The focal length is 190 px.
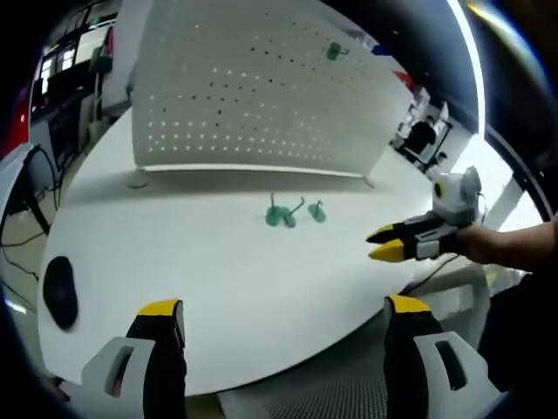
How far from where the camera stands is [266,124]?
1.129 ft

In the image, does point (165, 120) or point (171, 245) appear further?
point (165, 120)

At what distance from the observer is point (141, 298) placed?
0.514ft

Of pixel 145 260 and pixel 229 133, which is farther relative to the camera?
pixel 229 133

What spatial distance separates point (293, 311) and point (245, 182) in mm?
262

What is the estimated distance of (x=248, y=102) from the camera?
29.4cm

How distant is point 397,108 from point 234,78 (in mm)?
489

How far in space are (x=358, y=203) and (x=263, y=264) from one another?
337 mm

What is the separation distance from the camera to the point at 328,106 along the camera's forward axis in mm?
359

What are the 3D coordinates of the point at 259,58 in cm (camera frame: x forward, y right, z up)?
(23.2, -3.9, 26.5)

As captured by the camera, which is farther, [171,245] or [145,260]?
[171,245]

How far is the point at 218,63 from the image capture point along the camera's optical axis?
214mm

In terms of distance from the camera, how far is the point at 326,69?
28.5cm

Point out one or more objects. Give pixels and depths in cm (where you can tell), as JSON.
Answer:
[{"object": "single green hook", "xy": [316, 210], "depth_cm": 37.3}, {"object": "black mouse", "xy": [58, 291]}, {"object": "white pegboard", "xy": [244, 105], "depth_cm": 29.6}, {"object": "white table", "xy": [218, 270], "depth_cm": 22.6}]

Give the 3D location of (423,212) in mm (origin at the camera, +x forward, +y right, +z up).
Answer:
(661, 639, 5)

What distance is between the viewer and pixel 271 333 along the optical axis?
189 mm

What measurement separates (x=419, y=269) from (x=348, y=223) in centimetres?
24.6

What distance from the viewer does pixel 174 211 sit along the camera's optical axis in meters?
0.264
